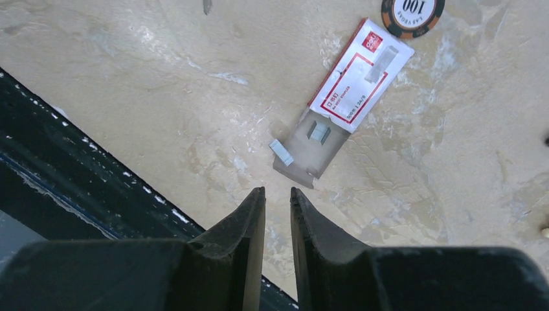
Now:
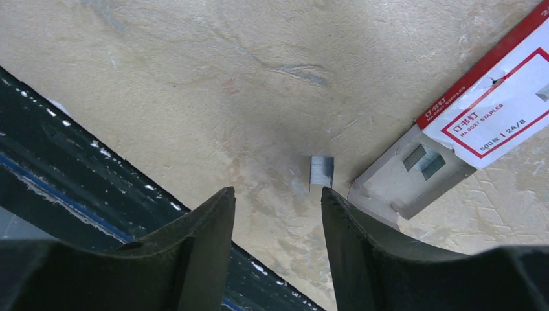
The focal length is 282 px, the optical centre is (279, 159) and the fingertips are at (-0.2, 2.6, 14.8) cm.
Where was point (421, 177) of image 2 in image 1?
[320, 145]
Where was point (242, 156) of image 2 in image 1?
[197, 141]
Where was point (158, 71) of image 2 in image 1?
[137, 81]
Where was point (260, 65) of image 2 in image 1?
[205, 73]
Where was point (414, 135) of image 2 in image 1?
[306, 112]
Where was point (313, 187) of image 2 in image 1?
[250, 162]
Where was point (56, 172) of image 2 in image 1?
[49, 168]
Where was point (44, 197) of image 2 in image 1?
[36, 190]
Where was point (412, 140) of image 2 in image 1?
[306, 117]
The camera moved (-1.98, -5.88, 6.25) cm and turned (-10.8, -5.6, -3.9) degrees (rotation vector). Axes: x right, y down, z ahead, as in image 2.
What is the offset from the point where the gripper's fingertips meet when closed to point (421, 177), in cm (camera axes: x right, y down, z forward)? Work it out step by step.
Match in image 1: (320, 145)
Lens distortion: small
Without the rotation = (320, 145) rotated by (10.8, 5.6, 3.9) degrees = (353, 94)
Shift in y = 94 − 177 = -83 px
Pixels from centre = 94 − 159 = -65 px
Depth = (focal length × move down − pixels from centre × move ahead) ÷ shift = (282 × (-5.88) − (-65) × 6.25) ÷ (-83) = (-1658.16 − (-406.25)) ÷ (-83) = -1251.91 ÷ (-83) = 15.1 cm
Right of the camera = (x − centre x) × depth ÷ focal length = (421 − 279) × 15.1 ÷ 282 = 7.6 cm
Down from the camera = (y − centre y) × depth ÷ focal length = (177 − 159) × 15.1 ÷ 282 = 1.0 cm
Offset = (right, down, depth) − fingertips = (7.6, 1.0, 15.1) − (-0.2, 2.6, 14.8) = (7.8, -1.6, 0.3) cm
Between the fingers? no
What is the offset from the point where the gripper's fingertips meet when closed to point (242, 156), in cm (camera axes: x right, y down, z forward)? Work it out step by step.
Match in image 1: (197, 141)
Lens distortion: small
Without the rotation = (197, 141) rotated by (10.8, 5.6, 3.9) degrees = (227, 83)
Shift in y = 83 − 156 = -73 px
Pixels from centre = 83 − 159 = -76 px
Depth = (focal length × move down − pixels from centre × move ahead) ÷ shift = (282 × (-5.88) − (-76) × 6.25) ÷ (-73) = (-1658.16 − (-475)) ÷ (-73) = -1183.16 ÷ (-73) = 16.2 cm
Right of the camera = (x − centre x) × depth ÷ focal length = (242 − 279) × 16.2 ÷ 282 = -2.1 cm
Down from the camera = (y − centre y) × depth ÷ focal length = (156 − 159) × 16.2 ÷ 282 = -0.2 cm
Offset = (right, down, depth) − fingertips = (-2.1, -0.2, 16.2) − (-0.2, 2.6, 14.8) = (-1.9, -2.8, 1.4) cm
Between the fingers? no
